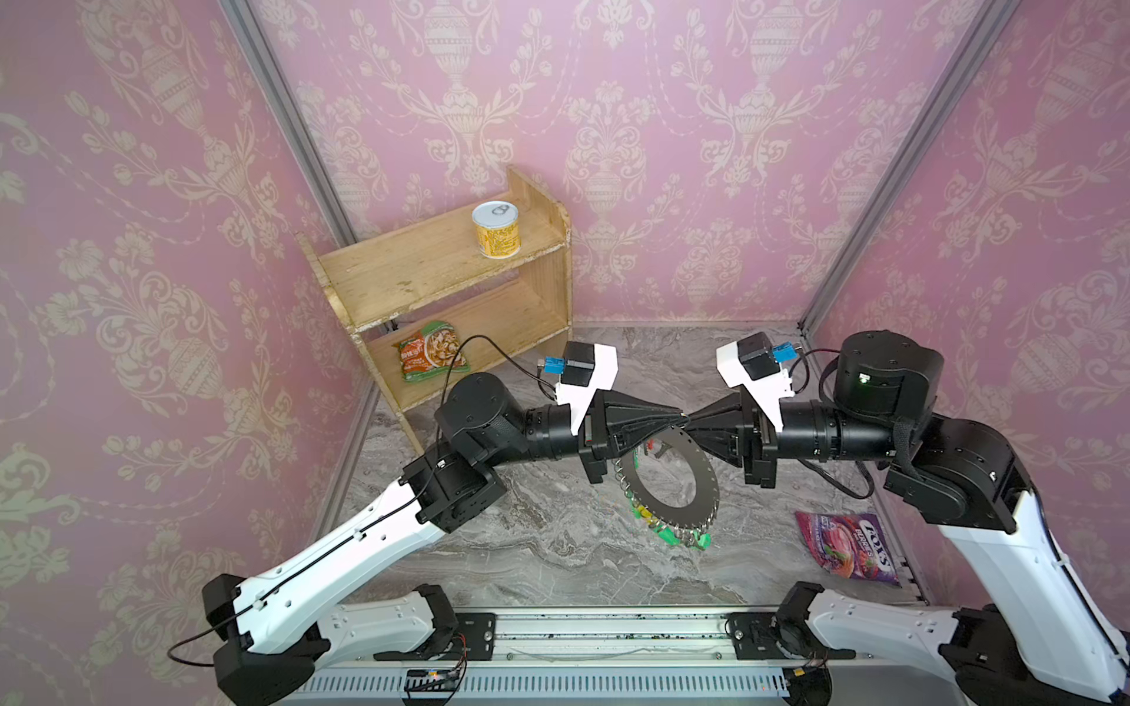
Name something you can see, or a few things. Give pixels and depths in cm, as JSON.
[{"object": "yellow tin can", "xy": [497, 225], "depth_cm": 70.4}]
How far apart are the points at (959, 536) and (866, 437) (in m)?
0.10
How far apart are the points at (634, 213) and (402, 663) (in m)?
0.99
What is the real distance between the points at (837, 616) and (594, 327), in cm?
84.2
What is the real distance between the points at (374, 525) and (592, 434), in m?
0.23
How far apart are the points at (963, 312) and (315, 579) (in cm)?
105.0
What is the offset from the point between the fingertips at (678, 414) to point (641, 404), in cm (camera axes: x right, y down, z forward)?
-3.8, -1.1, -0.6
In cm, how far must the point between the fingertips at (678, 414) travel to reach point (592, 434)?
9.6
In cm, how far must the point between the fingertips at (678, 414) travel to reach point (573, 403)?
10.8
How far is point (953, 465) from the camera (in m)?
0.34
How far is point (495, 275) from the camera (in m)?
0.73
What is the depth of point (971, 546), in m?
0.37
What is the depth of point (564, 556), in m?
0.84
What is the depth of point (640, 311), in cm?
123.9
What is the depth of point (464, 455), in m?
0.41
